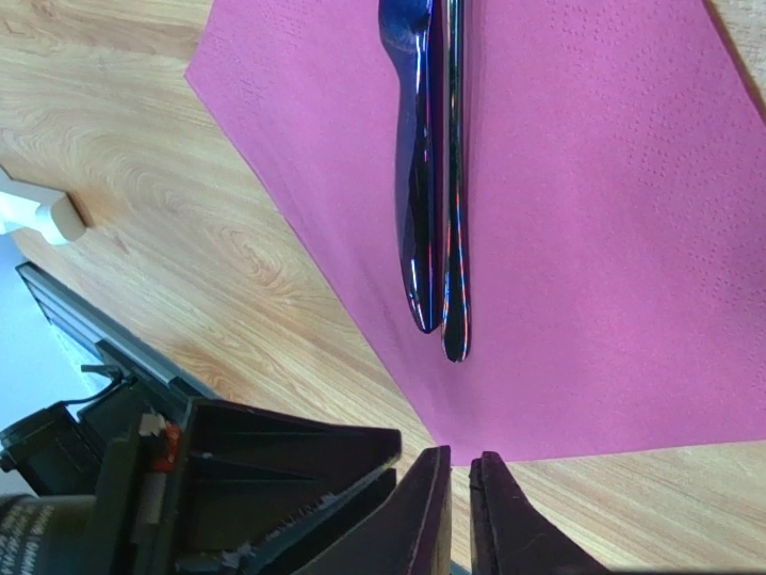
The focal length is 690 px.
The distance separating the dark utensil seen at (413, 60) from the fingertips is 0.110 m.
